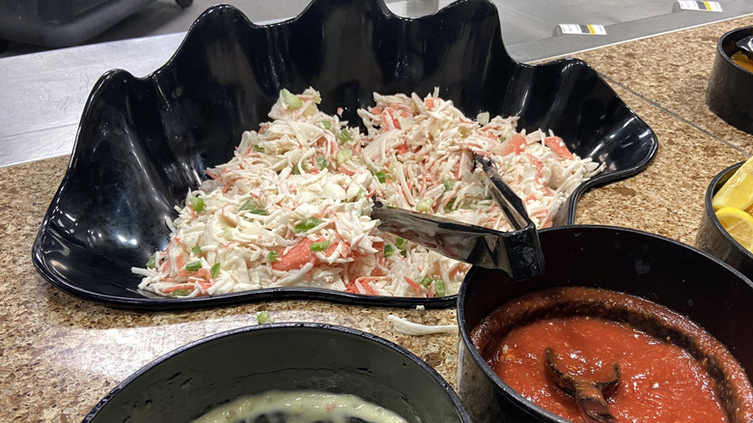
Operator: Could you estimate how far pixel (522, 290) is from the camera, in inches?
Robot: Approximately 24 inches
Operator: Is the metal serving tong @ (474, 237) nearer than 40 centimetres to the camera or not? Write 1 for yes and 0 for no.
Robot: 0
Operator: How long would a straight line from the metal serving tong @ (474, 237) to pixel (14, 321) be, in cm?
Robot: Approximately 35 centimetres
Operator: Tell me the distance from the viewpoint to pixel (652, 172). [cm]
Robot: Approximately 87 centimetres
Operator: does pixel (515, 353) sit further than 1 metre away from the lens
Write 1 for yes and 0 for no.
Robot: 0
